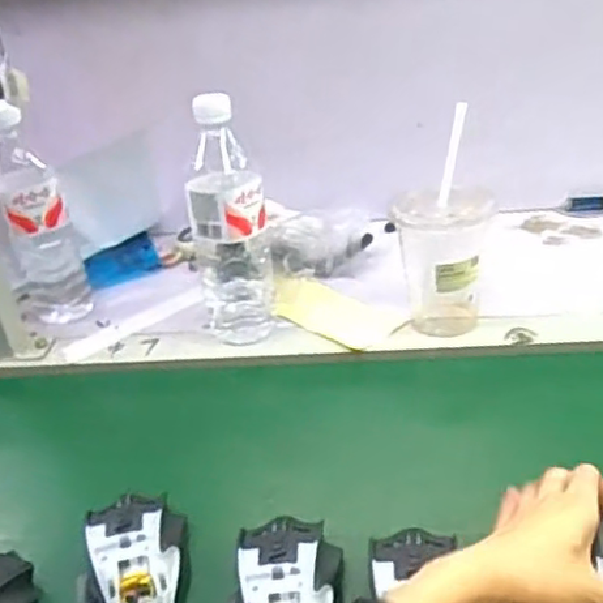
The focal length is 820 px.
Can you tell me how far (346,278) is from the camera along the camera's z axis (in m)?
0.880

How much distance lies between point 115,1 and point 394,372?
494 millimetres

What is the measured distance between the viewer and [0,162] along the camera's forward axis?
0.792 m

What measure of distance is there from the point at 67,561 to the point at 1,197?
0.380 meters

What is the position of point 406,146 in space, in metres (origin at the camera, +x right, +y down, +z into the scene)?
(0.121, -0.176, 0.954)

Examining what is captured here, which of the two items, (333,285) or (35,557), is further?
(333,285)

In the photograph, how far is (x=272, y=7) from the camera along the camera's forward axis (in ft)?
3.008

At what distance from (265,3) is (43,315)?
1.352ft

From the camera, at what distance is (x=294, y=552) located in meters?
0.516

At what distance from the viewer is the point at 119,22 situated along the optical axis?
908 mm

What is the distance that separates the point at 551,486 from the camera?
49.2 centimetres

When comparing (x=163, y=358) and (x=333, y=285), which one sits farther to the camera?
(x=333, y=285)

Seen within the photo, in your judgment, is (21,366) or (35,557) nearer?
(35,557)

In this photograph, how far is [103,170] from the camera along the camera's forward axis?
0.975 meters

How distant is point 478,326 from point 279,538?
1.063 ft

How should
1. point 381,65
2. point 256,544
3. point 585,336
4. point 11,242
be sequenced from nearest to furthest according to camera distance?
point 256,544
point 585,336
point 11,242
point 381,65

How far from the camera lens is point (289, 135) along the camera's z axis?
979 millimetres

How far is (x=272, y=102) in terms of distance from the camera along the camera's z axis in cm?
96.5

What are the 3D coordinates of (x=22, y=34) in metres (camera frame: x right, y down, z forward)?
(-0.289, -0.276, 0.887)

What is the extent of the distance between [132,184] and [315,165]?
0.713 ft

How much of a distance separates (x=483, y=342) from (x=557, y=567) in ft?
1.139

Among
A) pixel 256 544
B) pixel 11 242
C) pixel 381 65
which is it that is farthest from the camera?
pixel 381 65

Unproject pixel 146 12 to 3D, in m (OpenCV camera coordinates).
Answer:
(-0.164, -0.307, 0.909)
